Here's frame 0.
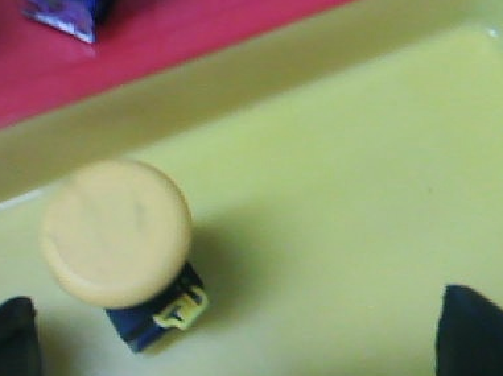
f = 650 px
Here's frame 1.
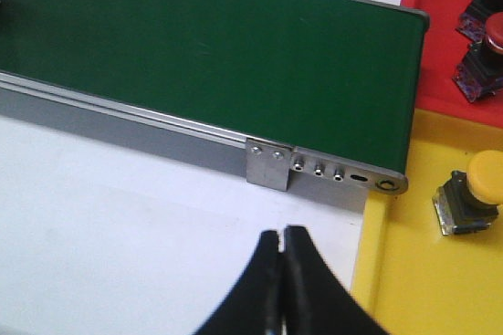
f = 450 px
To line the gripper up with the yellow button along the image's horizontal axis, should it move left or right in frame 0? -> Left.
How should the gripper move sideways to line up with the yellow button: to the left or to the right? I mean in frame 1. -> Right.
